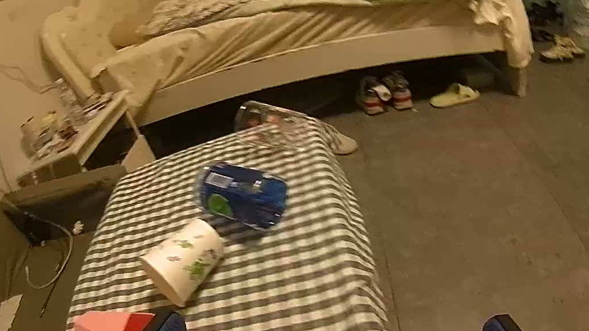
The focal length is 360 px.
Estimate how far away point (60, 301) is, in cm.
66.6
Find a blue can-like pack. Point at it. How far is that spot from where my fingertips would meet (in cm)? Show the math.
Where the fingertips would meet: pixel (338, 309), depth ≈ 12.9 cm
Blue can-like pack: pixel (244, 195), depth ≈ 38.4 cm
Ahead = object depth - fingertip depth = 38.4 - 12.9 = 25.5 cm
Right of the fingertips ≈ -10.2 cm
Down from the fingertips ≈ -5.4 cm
Straight-line distance = √(ahead² + right² + down²) = √(25.5² + (-10.2)² + (-5.4)²) = 28.0 cm
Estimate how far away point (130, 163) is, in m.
1.302
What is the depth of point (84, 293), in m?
0.391
